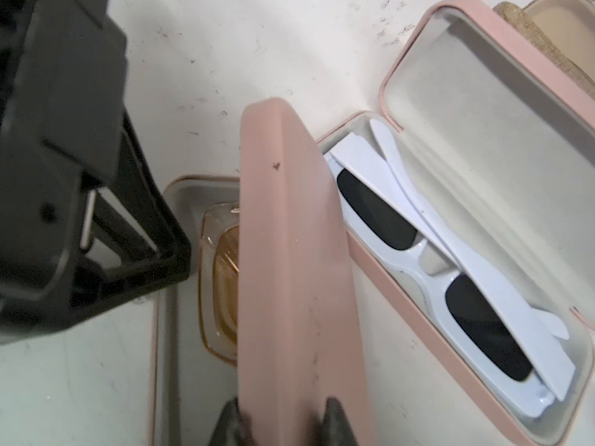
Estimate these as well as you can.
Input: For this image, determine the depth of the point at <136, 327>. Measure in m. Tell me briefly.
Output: The camera is separated from the point at <136, 327> by 0.135 meters.
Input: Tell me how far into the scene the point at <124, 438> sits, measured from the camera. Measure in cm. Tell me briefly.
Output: The distance from the camera to the point at <124, 438> is 12.3 centimeters.
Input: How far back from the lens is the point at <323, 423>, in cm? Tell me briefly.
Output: Relative to the camera, the point at <323, 423> sits at a depth of 8.9 centimeters.
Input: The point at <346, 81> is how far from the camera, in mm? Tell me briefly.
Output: The distance between the lens and the point at <346, 81> is 229 millimeters.
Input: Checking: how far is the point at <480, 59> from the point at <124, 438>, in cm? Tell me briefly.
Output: The point at <124, 438> lies at a distance from the point at <480, 59> of about 20.4 centimeters.
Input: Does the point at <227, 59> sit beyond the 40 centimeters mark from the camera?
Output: No
